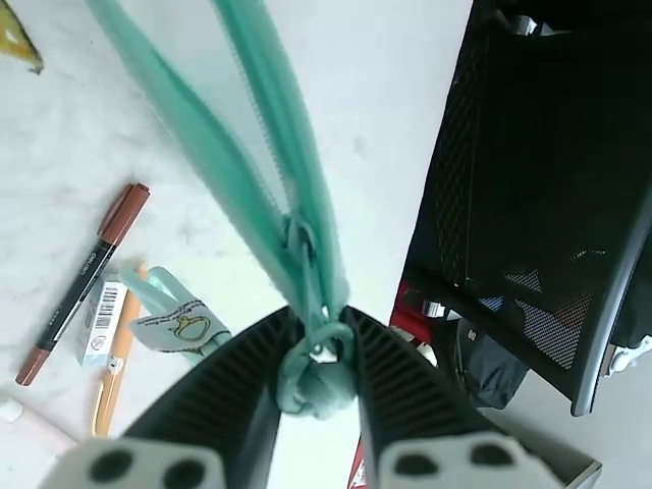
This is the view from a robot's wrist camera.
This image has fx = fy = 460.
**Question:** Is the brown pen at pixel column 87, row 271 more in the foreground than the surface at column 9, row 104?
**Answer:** no

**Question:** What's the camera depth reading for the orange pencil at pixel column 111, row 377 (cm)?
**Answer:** 31.9

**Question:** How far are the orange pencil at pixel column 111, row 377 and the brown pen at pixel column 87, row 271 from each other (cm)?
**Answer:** 8.3

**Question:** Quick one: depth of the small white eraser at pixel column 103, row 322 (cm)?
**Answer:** 29.4

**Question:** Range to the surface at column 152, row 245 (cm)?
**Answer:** 31.7

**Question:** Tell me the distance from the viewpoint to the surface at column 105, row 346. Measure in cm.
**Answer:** 30.1

